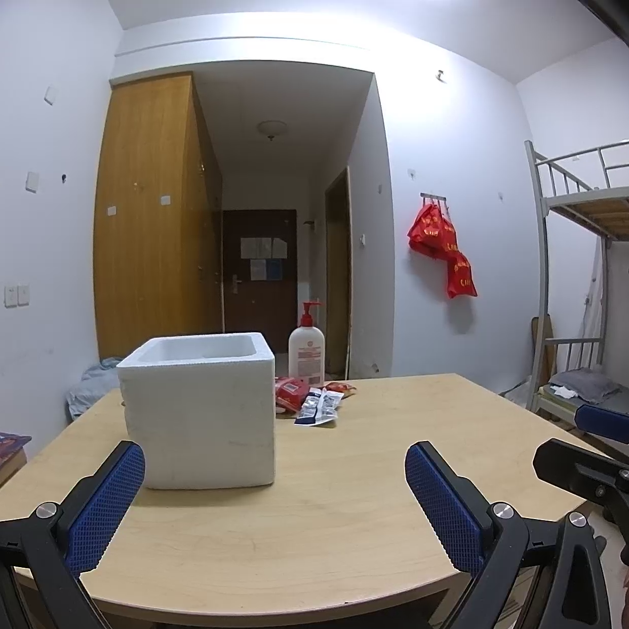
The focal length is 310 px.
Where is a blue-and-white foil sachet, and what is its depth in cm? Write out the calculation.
Pixel: (319, 405)
Endpoints: (302, 404), (337, 414)
Size in pixels = √((337 - 302)² + (414 - 404)²) = 36 px
Actual size ≈ 6.9 cm
Depth = focal length × actual size / size in pixels = 310 × 6.9 / 36 = 59.4 cm
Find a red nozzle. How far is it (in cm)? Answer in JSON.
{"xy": [307, 320], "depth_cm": 66.3}
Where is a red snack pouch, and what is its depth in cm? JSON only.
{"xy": [291, 393], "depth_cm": 56.5}
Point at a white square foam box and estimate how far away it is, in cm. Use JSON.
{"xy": [199, 410], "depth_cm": 32.8}
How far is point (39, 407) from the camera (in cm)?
113.3
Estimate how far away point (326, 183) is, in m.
3.030
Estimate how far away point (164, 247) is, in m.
1.706
